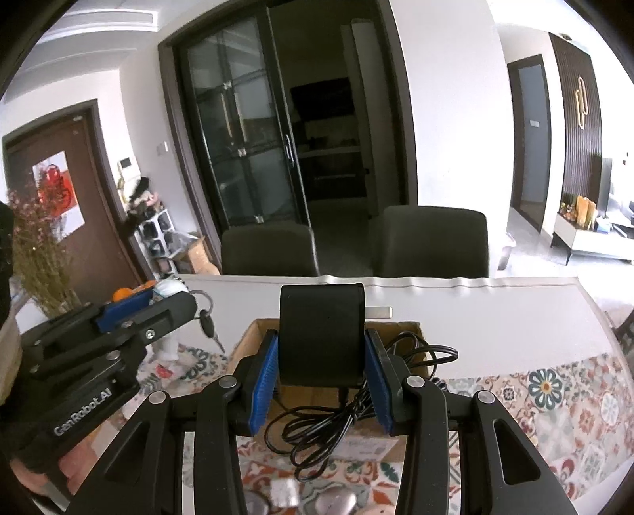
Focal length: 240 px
the spot at pixel (492, 348)-to-spot at pixel (449, 195) depth gap: 0.84 meters.
real distance the spot at pixel (358, 196) to the spot at pixel (224, 128): 2.21 meters.
depth at the spot at pixel (358, 196): 3.25 meters.
the spot at pixel (383, 354) or the spot at pixel (224, 128) farther away: The spot at pixel (224, 128).
far object the spot at pixel (125, 197) vs the spot at pixel (474, 338): The spot at pixel (125, 197).
